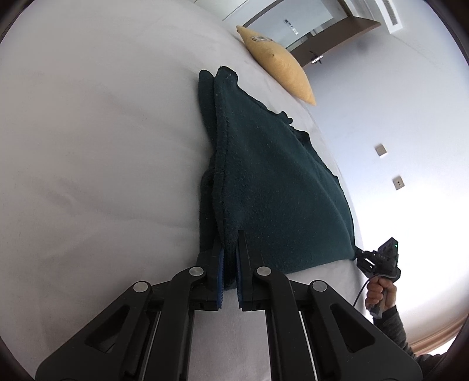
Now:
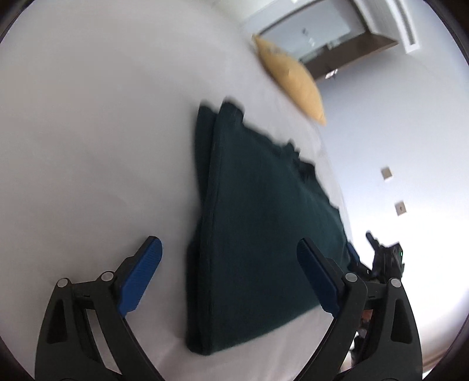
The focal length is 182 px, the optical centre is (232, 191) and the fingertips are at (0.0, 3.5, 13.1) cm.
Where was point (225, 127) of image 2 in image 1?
[224, 84]
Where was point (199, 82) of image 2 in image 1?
[193, 59]
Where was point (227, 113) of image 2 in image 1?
[224, 73]
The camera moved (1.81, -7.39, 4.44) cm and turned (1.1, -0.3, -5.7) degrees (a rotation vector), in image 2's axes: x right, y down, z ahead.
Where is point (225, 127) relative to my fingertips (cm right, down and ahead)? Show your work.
In image 1: (224, 84)
Lens distortion: too large to triangulate
Depth ≈ 18.9 cm
Right of the camera ≈ -0.8 cm
Down from the camera ≈ -6.9 cm
From the fingertips = (right, down, depth) - fingertips = (-0.8, -6.9, 18.9) - (0.0, 3.5, 13.1) = (-0.8, -10.4, 5.8) cm
Between the fingers? no
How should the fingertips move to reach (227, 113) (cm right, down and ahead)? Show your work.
In image 1: (224, 73)
Lens distortion: too large to triangulate
Depth ≈ 20.5 cm
Right of the camera ≈ -0.6 cm
Down from the camera ≈ -9.4 cm
From the fingertips = (right, down, depth) - fingertips = (-0.6, -9.4, 20.5) - (0.0, 3.5, 13.1) = (-0.6, -12.9, 7.4) cm
Between the fingers? no
